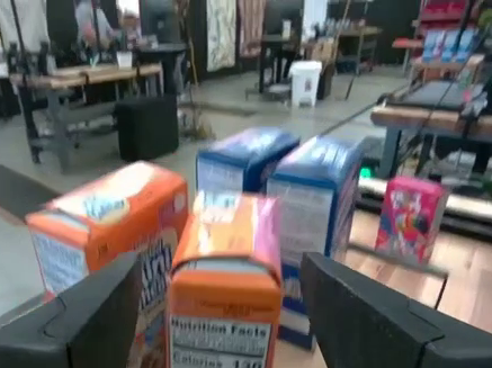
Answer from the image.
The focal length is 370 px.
Q: gripper right or left of the blue box near (x=314, y=179)?
a) right
b) left
A: b
Q: Determine if the blue box near (x=314, y=179) sits right or left of the orange box near (x=226, y=279) in the picture.
a) left
b) right
A: b
Q: What depth direction, closer to the camera or farther from it, takes the orange box near (x=226, y=279) to the blue box near (x=314, y=179)?
a) closer
b) farther
A: b
Q: Is the orange box near (x=226, y=279) down or up from the blue box near (x=314, y=179), going by the image?
a) up
b) down
A: b
